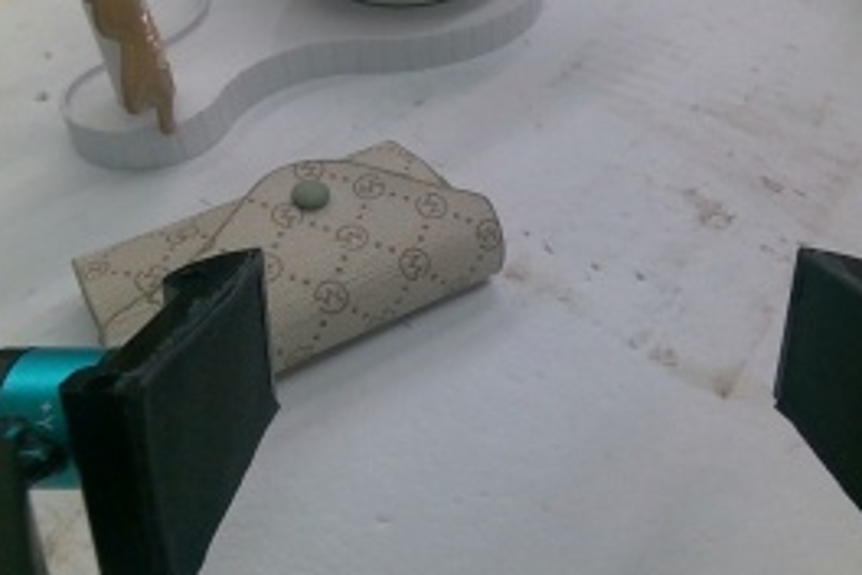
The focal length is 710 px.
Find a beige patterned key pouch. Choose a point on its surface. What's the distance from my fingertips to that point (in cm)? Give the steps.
Where the fingertips would meet: at (528, 324), depth: about 11.2 cm
Beige patterned key pouch: at (373, 236), depth: about 19.0 cm
Forward = object depth - fingertip depth = 19.0 - 11.2 = 7.8 cm
Right of the fingertips: about -3.4 cm
Down from the fingertips: about -1.9 cm
Distance = sqrt(forward^2 + right^2 + down^2) = sqrt(7.8^2 + (-3.4)^2 + (-1.9)^2) = 8.7 cm
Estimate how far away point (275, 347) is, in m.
0.176
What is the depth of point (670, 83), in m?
0.303
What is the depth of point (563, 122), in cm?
27.9
